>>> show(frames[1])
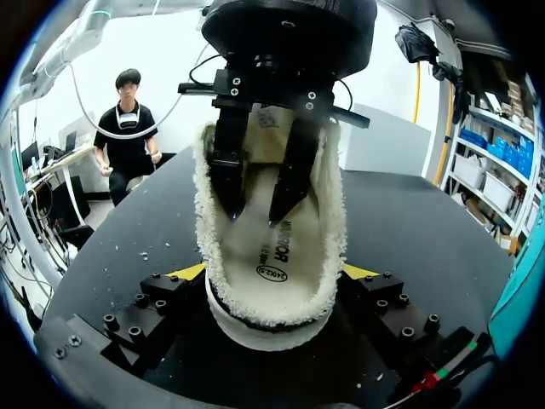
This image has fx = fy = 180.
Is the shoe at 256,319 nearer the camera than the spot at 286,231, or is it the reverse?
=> shoe at 256,319
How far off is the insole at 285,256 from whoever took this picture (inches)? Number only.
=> 4.2
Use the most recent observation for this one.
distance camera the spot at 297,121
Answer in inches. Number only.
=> 4.3
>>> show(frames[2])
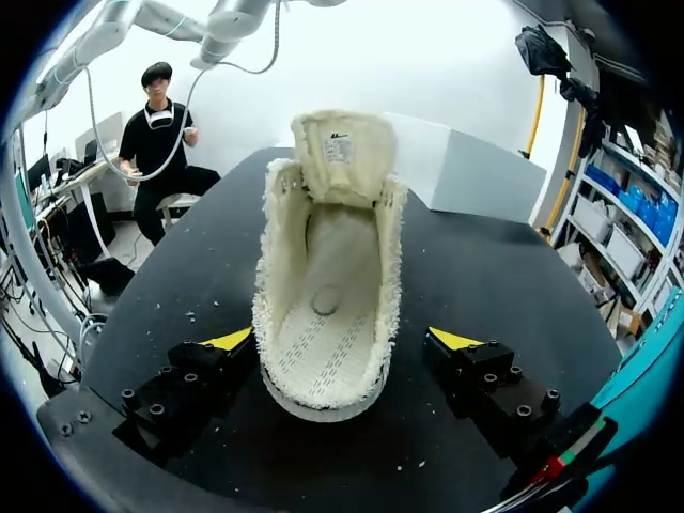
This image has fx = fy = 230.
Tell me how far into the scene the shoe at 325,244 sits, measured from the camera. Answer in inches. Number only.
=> 8.8
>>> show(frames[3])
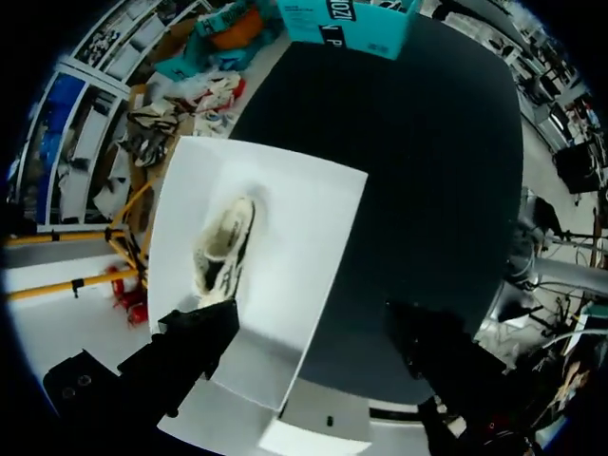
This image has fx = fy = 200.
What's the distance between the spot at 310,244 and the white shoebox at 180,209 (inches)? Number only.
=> 9.6
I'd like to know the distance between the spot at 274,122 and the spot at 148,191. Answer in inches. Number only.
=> 65.4
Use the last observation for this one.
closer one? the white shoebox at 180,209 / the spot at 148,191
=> white shoebox at 180,209
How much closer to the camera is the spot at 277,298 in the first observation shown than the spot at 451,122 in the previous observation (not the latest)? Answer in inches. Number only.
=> 49.0
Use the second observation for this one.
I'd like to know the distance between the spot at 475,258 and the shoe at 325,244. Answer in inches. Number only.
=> 7.6
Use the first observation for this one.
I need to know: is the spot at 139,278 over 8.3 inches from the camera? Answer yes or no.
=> No
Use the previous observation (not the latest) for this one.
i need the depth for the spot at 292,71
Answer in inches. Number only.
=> 44.3
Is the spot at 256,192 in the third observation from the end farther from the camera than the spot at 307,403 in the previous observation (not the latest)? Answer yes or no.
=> Yes
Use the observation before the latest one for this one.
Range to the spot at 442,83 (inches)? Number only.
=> 45.1
